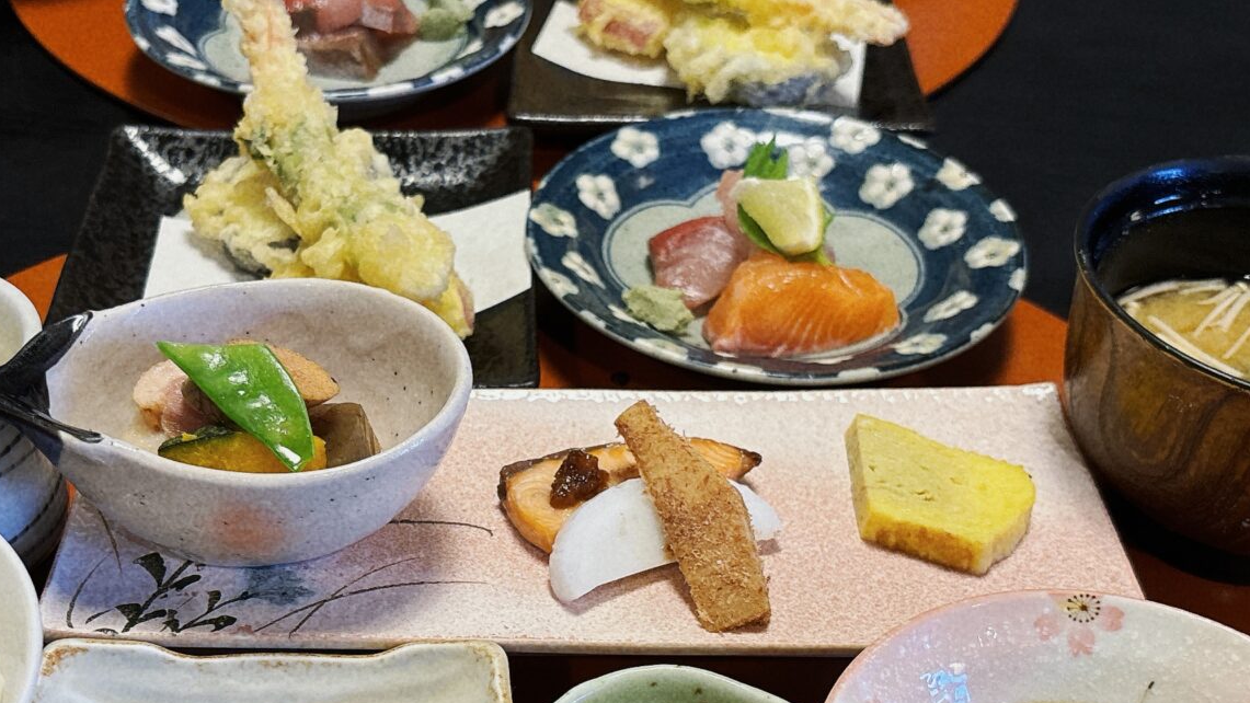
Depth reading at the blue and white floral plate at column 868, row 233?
Approximately 49 cm.
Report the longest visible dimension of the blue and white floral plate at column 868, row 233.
Approximately 14 cm.
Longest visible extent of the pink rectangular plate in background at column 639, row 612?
Approximately 23 cm.
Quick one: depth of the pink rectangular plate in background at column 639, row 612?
Approximately 37 cm.
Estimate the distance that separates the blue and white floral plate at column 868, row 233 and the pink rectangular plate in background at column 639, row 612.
Approximately 18 cm.
